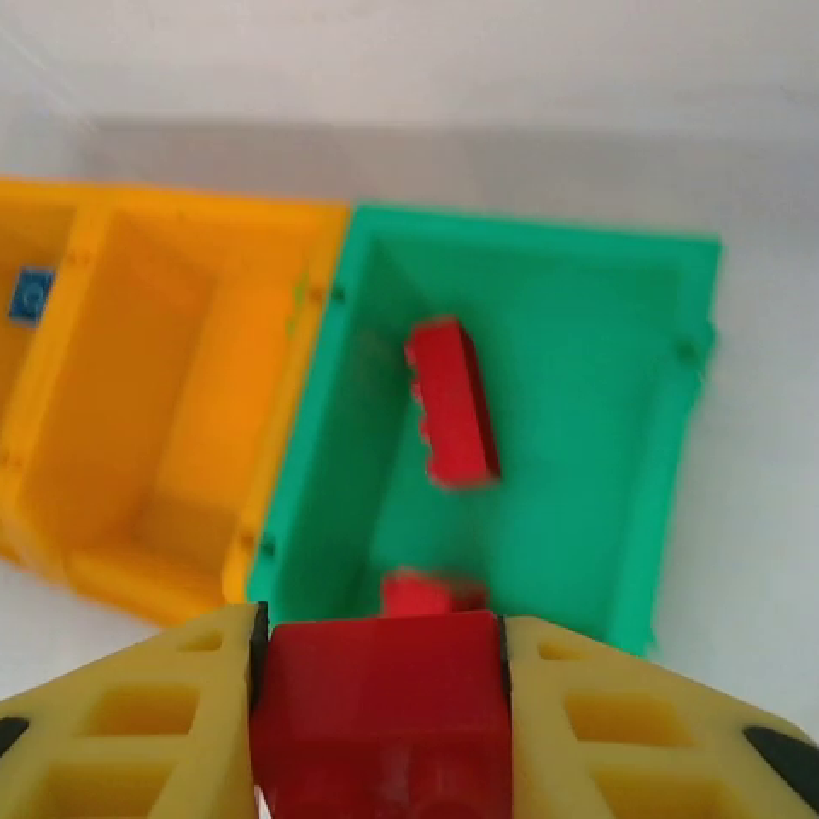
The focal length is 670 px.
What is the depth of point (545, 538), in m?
0.26
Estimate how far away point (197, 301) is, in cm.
33.7
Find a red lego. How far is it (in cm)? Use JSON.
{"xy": [377, 708], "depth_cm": 6.7}
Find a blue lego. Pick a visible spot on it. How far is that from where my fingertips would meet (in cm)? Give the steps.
Where the fingertips would meet: pixel (383, 649), depth ≈ 9.4 cm
Blue lego: pixel (31, 294), depth ≈ 36.6 cm
Forward = object depth − fingertip depth = 36.6 − 9.4 = 27.2 cm
Right of the fingertips ≈ -18.9 cm
Down from the fingertips ≈ -9.7 cm
Total distance = √(forward² + right² + down²) = √(27.2² + (-18.9)² + (-9.7)²) = 34.5 cm
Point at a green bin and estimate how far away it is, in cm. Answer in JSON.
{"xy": [659, 478], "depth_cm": 18.5}
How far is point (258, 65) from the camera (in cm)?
37.3
